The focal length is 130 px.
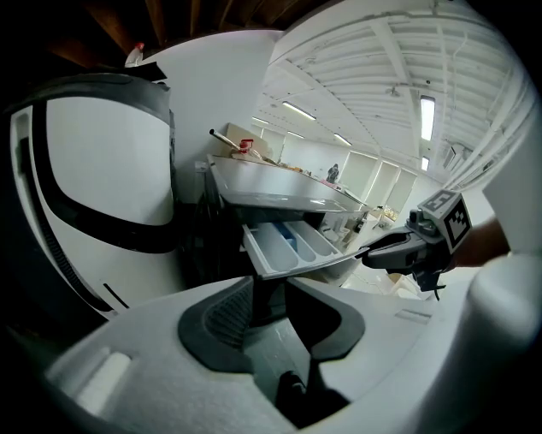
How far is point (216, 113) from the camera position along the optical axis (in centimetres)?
110.6

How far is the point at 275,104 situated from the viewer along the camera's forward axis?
3.43 m

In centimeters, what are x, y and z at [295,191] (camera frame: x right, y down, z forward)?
(6.4, -6.7, 33.1)

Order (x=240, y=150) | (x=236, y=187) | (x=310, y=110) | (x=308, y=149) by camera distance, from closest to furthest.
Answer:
(x=236, y=187) < (x=240, y=150) < (x=310, y=110) < (x=308, y=149)

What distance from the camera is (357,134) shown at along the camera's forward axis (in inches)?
140.73

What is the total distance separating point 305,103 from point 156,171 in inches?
167.93

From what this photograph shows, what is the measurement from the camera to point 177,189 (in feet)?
4.39

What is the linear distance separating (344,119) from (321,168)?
2.61m

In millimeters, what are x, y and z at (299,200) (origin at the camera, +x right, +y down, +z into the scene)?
(61, -35, 268)

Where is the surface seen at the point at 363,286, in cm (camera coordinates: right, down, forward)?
(140.2, 105.5, 157.6)

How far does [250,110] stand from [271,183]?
1.51 m

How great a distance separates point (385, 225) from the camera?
423.1 cm

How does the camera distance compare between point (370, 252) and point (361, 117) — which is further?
point (361, 117)

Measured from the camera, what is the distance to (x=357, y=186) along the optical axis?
496.4 centimetres

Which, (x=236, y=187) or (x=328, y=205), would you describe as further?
(x=328, y=205)

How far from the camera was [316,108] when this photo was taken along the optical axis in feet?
9.75

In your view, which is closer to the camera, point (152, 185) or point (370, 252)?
point (370, 252)

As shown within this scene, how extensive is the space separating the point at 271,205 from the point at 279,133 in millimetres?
6575

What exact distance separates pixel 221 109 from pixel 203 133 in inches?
13.41

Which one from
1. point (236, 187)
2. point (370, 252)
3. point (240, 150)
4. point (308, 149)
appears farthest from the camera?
point (308, 149)

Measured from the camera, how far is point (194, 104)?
3.053 feet

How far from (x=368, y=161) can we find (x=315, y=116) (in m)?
2.94

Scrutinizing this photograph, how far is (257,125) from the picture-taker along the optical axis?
5302mm
